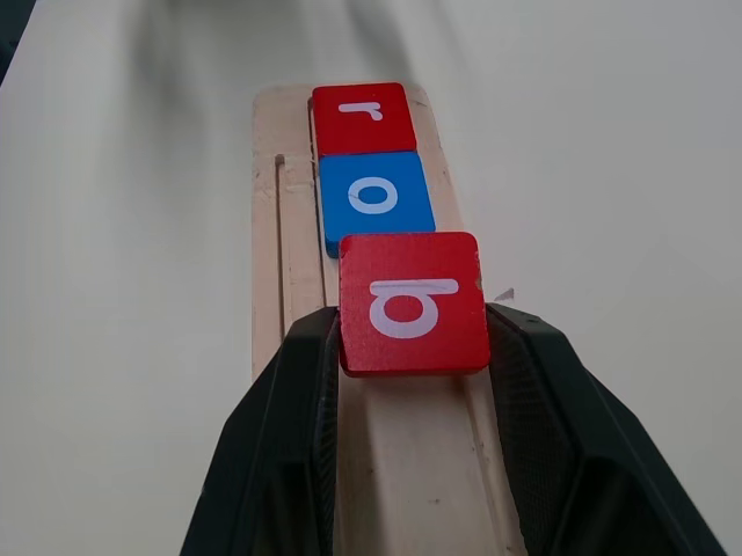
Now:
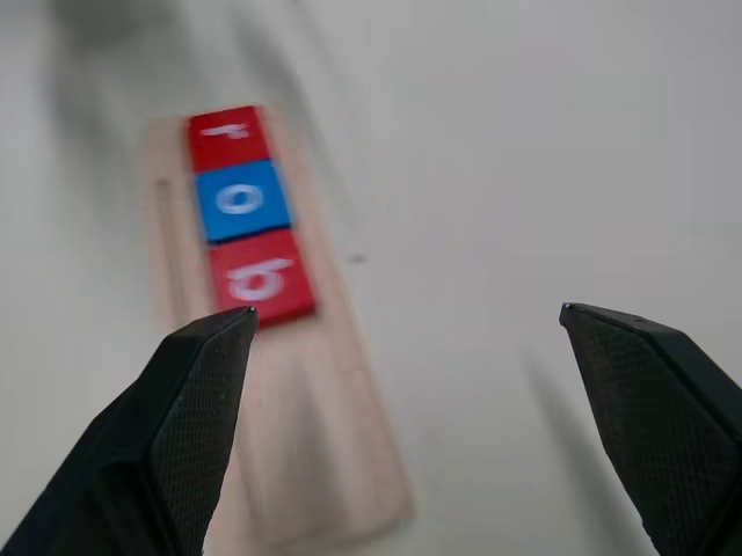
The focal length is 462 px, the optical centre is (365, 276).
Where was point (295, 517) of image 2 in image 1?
out of view
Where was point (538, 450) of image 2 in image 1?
out of view
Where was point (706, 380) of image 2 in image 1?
on the gripper
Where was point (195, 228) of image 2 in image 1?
[314, 224]
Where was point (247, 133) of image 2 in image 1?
[389, 115]
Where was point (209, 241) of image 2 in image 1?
[333, 243]
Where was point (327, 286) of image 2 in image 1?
hidden
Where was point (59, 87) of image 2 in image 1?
[168, 38]
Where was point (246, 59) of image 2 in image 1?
[382, 32]
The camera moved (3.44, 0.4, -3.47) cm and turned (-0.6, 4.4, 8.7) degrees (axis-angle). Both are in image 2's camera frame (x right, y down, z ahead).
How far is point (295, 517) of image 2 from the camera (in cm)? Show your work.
In image 1: out of view, so can't triangulate
Depth by eye ≈ 12.8 cm
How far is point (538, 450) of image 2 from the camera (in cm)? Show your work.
In image 1: out of view, so can't triangulate
Depth by eye ≈ 14.4 cm
